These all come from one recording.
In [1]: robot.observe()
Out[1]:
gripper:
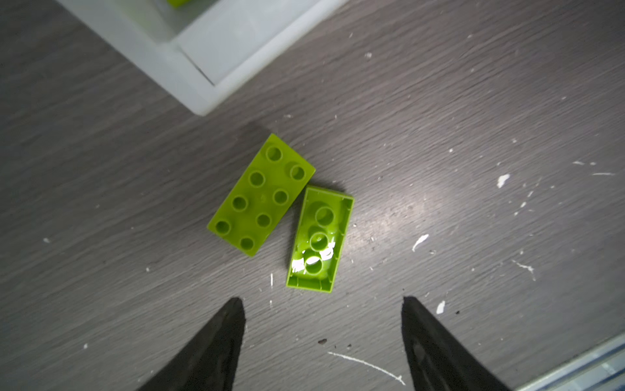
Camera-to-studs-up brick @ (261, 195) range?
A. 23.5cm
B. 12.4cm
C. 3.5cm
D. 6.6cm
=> B
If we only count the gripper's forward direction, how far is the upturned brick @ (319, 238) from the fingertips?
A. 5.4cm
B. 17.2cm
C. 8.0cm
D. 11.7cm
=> A
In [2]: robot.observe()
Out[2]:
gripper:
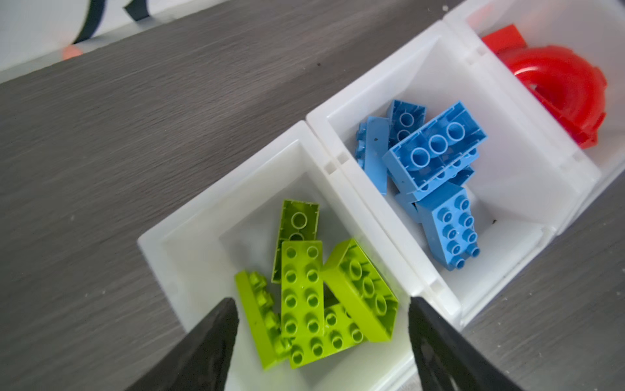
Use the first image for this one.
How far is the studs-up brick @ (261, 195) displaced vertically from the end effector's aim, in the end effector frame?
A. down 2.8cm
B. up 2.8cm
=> B
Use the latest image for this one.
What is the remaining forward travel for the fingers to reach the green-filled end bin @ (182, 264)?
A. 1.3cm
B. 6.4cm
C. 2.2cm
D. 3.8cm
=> D
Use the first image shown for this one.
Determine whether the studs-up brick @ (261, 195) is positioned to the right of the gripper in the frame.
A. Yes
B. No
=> B
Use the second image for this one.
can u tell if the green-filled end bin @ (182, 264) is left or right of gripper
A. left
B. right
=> A
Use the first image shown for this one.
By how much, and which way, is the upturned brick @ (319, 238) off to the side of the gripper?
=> Right 0.1cm.
